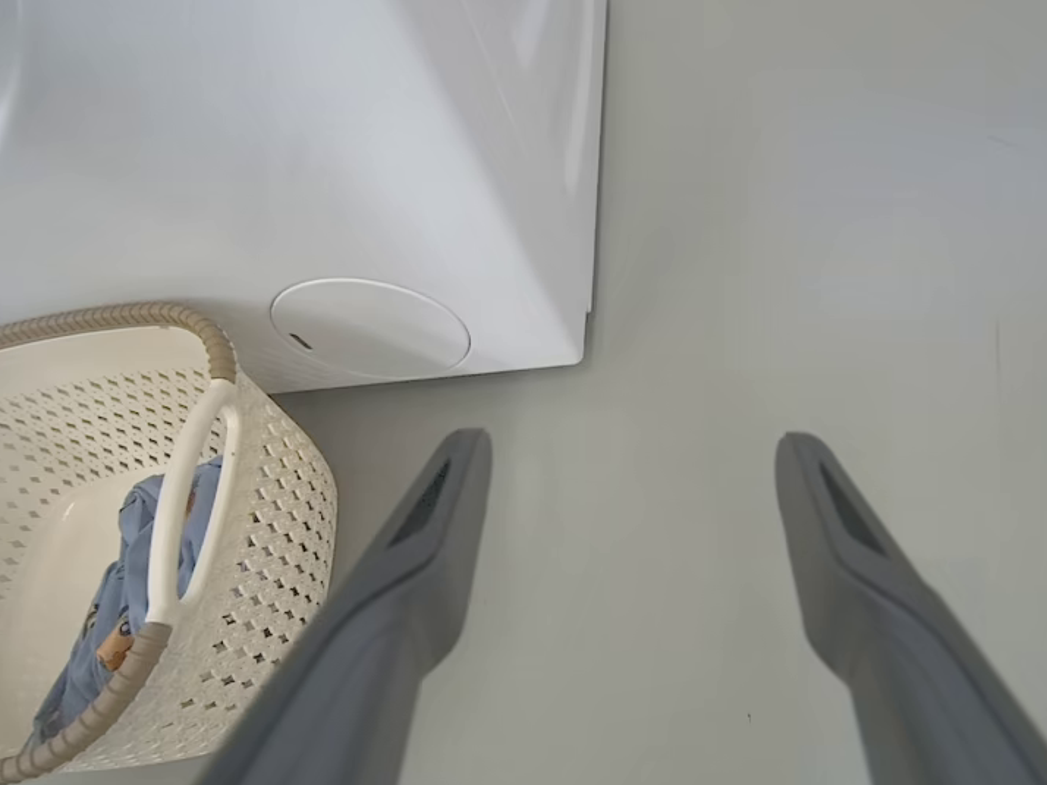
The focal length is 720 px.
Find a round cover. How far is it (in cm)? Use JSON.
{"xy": [367, 329], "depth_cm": 39.1}
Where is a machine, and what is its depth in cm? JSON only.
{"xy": [260, 101], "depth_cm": 25.6}
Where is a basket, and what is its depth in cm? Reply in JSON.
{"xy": [12, 339], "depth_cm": 38.3}
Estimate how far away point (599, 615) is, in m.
0.363
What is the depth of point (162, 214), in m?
0.310
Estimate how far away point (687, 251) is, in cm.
46.6
